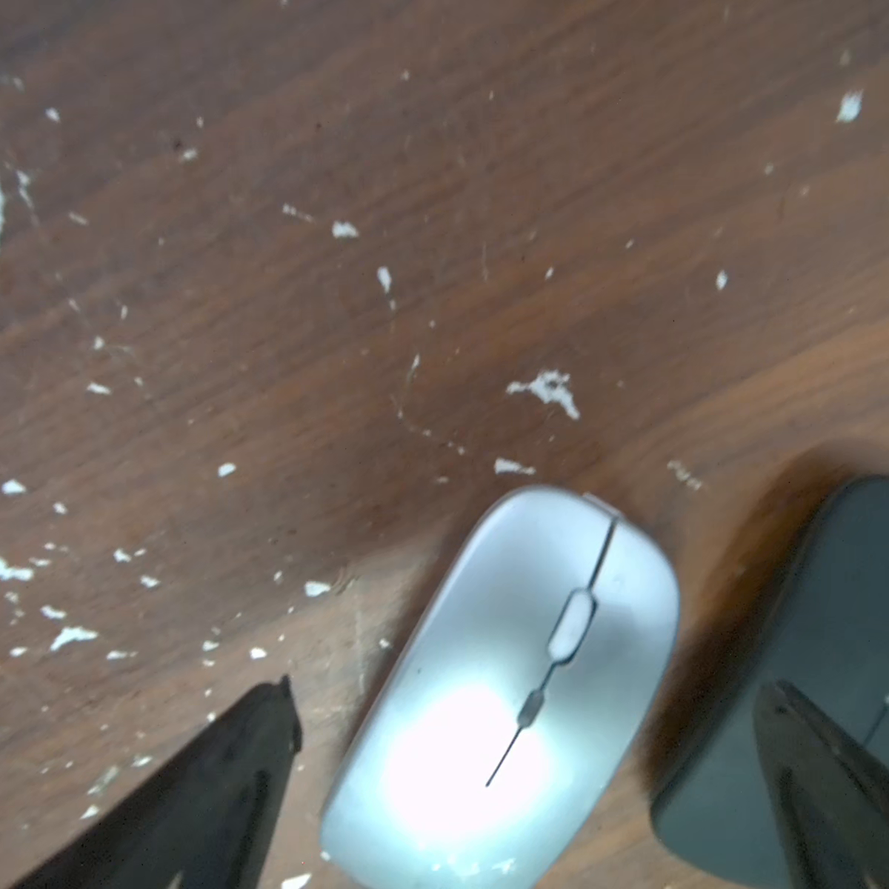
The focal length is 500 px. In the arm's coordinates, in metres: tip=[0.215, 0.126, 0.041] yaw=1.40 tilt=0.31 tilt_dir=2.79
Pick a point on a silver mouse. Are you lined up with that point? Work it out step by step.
Silver mouse: at (495, 768)
Going straight down, the gripper lands at: (509, 653)
Error right in the picture: about -0.003 m
Error up in the picture: about -0.027 m
Picture right, in the arm's axes = (cos(yaw), sin(yaw)) = (cos(1.40), sin(1.40)) = (0.170, 0.985)
Picture up, in the arm's axes = (-sin(yaw), cos(yaw)) = (-0.985, 0.170)
Move = error right * picture right + error up * picture up = -0.003 * (0.170, 0.985) + (-0.027) * (-0.985, 0.170) = (0.026, -0.008) m
Target = tip + move = (0.215, 0.126) + (0.026, -0.008) = (0.241, 0.118) m
Distance to move = sqrt(0.026^2 + (-0.008)^2) = 0.027 m
Lined up (within 0.02 m)? 0.027 >= 0.02, so no
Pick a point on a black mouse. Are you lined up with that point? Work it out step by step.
Black mouse: at (881, 601)
Going straight down, the gripper lands at: (509, 653)
Error right in the picture: about 0.090 m
Error up in the picture: about 0.010 m
Picture right, in the arm's axes = (cos(yaw), sin(yaw)) = (cos(1.40), sin(1.40)) = (0.170, 0.985)
Picture up, in the arm's axes = (-sin(yaw), cos(yaw)) = (-0.985, 0.170)
Move = error right * picture right + error up * picture up = 0.090 * (0.170, 0.985) + 0.010 * (-0.985, 0.170) = (0.005, 0.090) m
Target = tip + move = (0.215, 0.126) + (0.005, 0.090) = (0.220, 0.216) m
Distance to move = sqrt(0.005^2 + 0.090^2) = 0.090 m
Lined up (within 0.02 m)? 0.090 >= 0.02, so no
